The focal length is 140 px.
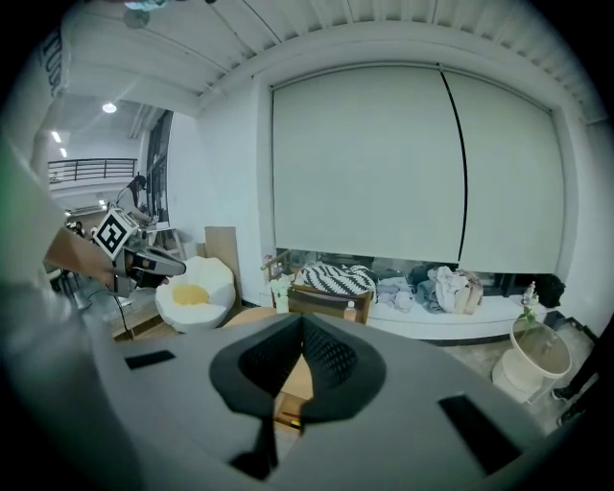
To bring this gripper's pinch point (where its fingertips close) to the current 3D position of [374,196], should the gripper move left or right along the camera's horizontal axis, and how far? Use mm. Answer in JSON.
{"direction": "right", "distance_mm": 571}

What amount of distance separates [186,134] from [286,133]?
1881mm

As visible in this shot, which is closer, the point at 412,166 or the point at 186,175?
the point at 412,166

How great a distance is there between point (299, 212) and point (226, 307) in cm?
118.7

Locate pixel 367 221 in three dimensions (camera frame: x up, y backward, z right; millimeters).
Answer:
(187, -1140, 524)

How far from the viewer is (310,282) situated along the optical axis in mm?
886

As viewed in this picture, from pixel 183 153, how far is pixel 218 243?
5.539ft

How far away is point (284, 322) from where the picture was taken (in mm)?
93

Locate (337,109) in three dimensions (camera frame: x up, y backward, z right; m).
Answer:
(1.191, -1.007, 0.291)

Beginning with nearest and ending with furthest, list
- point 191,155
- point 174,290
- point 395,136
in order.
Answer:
point 395,136 < point 174,290 < point 191,155

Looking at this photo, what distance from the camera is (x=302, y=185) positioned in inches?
51.15

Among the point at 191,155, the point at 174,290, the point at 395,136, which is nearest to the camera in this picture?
the point at 395,136

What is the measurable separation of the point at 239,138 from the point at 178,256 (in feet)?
5.653

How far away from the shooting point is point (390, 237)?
1089 mm

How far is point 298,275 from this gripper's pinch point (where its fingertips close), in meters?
0.950

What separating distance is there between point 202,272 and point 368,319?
1.824 m

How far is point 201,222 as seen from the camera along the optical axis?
1748mm

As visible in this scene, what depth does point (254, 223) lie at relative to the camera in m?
1.350

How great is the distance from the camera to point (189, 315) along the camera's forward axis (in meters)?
1.039

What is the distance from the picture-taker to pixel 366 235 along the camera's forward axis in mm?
1170

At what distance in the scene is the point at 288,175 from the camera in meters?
1.337

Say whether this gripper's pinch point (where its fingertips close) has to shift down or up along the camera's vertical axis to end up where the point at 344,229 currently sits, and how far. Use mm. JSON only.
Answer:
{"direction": "up", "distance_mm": 174}

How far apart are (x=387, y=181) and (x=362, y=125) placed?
1.739 ft

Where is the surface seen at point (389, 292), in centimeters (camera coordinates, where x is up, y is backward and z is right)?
(-42.7, -112.2, 73.1)

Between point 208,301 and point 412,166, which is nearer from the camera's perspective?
point 412,166

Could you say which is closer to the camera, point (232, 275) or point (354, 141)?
point (354, 141)

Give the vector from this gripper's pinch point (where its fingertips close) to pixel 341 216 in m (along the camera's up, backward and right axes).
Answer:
(0.289, -1.115, 0.322)
